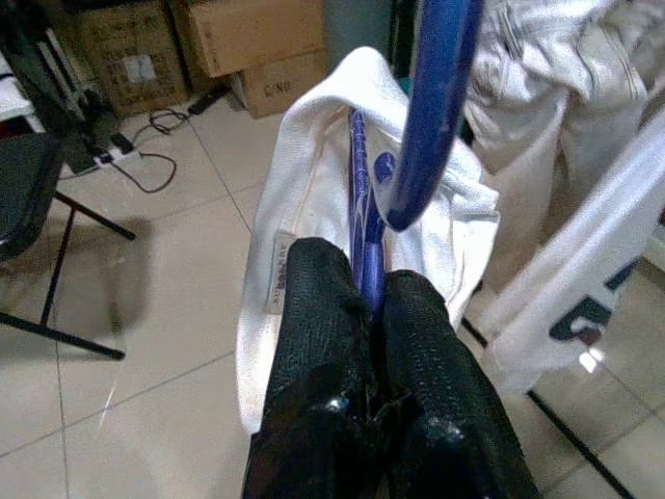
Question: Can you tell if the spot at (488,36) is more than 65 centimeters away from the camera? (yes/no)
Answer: no

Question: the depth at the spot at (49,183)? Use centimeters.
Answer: 84.1 centimeters.

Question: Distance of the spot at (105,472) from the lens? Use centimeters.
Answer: About 82.1 centimeters.

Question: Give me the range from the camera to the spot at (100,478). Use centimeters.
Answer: Somewhere near 81.3 centimeters.

